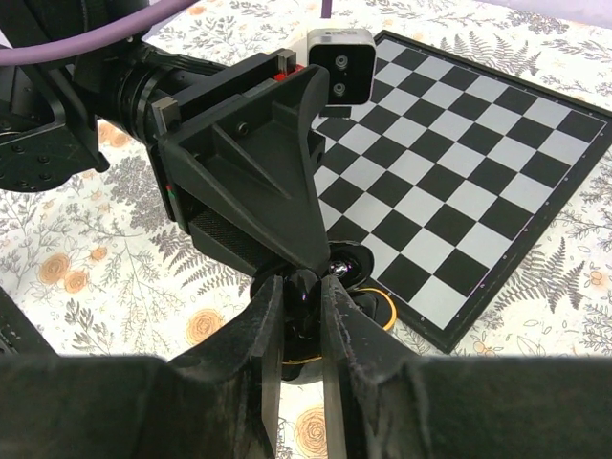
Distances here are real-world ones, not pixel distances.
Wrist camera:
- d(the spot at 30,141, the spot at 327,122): 13.0 in
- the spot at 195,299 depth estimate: 16.7 in
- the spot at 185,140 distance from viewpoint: 6.8 in
